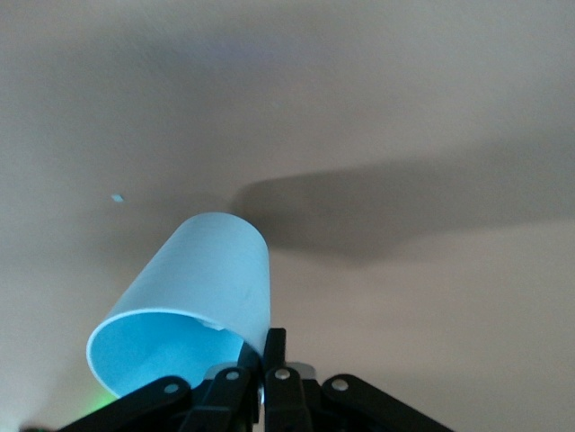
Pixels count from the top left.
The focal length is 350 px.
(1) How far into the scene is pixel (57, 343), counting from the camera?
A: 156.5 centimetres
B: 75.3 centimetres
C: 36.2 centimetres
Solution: C
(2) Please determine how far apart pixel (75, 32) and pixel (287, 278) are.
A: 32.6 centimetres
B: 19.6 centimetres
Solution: B
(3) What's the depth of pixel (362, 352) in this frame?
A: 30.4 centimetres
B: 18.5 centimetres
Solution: A
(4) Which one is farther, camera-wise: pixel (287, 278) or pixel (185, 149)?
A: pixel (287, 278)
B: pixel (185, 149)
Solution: A
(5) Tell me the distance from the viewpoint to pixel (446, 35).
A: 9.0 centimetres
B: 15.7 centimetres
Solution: B
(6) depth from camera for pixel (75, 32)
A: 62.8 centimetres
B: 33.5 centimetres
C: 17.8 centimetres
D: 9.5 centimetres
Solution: C
